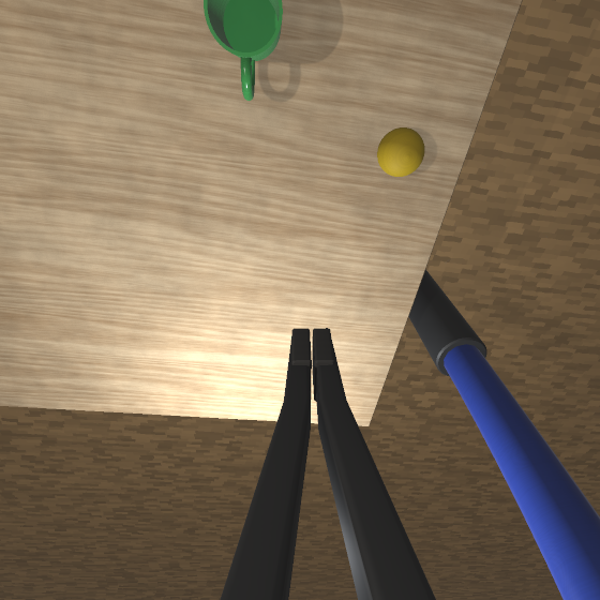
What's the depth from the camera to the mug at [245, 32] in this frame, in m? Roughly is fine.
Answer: 0.40
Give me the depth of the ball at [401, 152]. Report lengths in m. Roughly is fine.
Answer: 0.43
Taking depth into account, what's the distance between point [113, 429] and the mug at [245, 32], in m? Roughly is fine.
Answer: 1.92
